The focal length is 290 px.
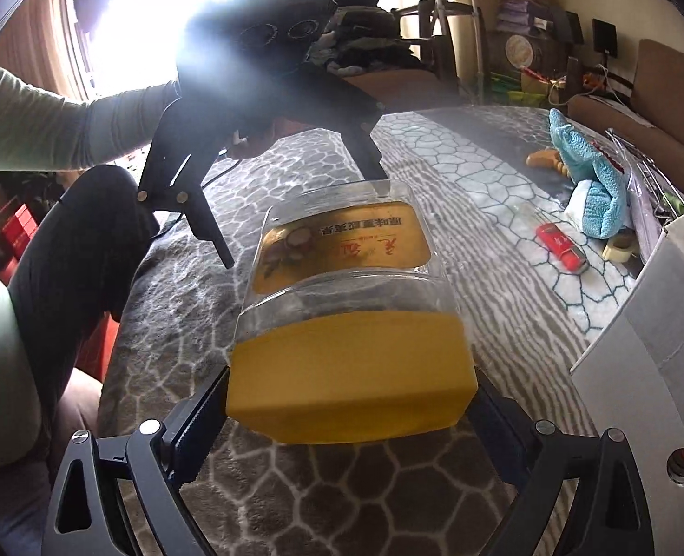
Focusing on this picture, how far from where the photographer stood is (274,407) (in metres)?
0.078

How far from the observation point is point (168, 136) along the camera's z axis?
13.9 cm

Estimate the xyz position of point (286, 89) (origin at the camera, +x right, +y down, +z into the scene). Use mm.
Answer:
(-38, -127, 160)

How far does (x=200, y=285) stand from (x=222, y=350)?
74 mm

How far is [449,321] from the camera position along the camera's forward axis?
0.087 m

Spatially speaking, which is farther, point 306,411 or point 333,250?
point 333,250

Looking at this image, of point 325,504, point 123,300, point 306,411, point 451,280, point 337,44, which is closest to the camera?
point 306,411

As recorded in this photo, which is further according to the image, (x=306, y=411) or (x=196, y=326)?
(x=196, y=326)

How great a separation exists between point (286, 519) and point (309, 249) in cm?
12.4

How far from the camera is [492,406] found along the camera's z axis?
2.96 inches

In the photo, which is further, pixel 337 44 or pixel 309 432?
pixel 337 44

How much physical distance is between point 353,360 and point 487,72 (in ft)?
4.992

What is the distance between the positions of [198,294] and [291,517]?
0.175 meters

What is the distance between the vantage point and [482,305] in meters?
0.157

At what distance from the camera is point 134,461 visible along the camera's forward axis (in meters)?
0.048

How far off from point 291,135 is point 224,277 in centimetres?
35.2

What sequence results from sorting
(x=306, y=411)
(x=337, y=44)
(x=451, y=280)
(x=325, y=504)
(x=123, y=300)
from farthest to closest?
(x=337, y=44)
(x=123, y=300)
(x=451, y=280)
(x=325, y=504)
(x=306, y=411)

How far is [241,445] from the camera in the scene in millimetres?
122

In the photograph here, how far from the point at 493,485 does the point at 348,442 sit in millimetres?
71

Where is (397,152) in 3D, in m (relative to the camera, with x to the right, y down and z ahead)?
(0.069, -0.156, 0.328)

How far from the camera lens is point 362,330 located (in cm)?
8.7

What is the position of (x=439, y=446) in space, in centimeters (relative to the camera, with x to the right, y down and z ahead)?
(4.4, 7.6, 10.8)

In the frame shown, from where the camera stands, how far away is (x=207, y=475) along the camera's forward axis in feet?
0.363
